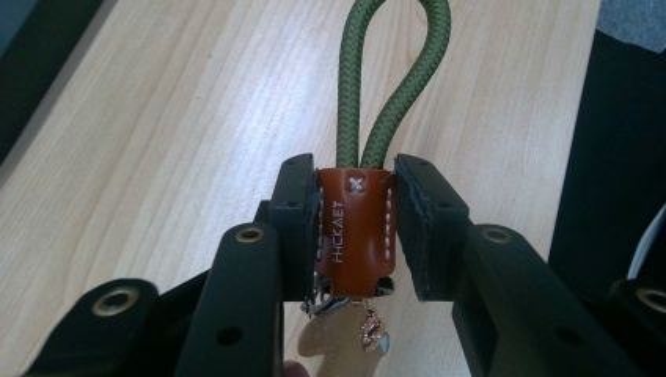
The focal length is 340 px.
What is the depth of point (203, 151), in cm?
18.3
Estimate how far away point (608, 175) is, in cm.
23.7
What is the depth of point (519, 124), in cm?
19.1
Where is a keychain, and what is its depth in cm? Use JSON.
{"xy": [354, 281], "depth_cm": 9.1}
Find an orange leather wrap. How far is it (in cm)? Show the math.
Position in the image: (354, 259)
Edges: (355, 168), (355, 297)
Size in the image = 297 - 168 = 129 px
Real size ≈ 3.5 cm
Depth = focal length · real size / size in the image = 340 · 3.5 / 129 = 9.2 cm
